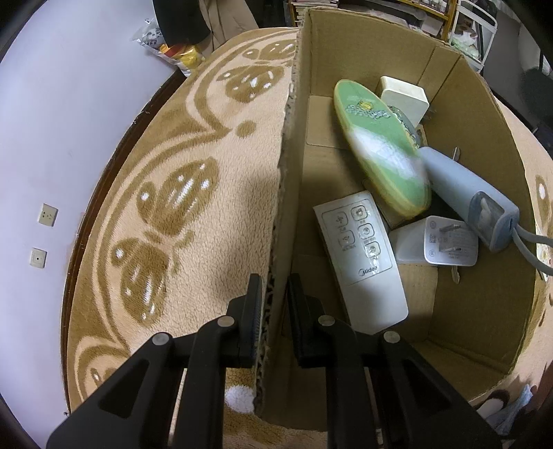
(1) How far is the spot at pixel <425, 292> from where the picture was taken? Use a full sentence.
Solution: From where the picture was taken, the spot at pixel <425, 292> is about 0.142 metres away.
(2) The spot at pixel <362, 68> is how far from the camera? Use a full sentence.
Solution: The spot at pixel <362, 68> sits 0.144 metres from the camera.
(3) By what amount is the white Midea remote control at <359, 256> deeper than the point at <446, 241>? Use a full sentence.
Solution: The depth gap between the point at <446, 241> and the farther white Midea remote control at <359, 256> is 0.046 metres.
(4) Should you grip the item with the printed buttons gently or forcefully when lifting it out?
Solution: Gently
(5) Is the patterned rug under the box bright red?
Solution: No, the patterned rug is tan and brown.
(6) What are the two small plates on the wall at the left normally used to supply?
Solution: Electricity
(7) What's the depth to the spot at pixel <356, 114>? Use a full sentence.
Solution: The spot at pixel <356, 114> lies at roughly 0.134 metres from the camera.
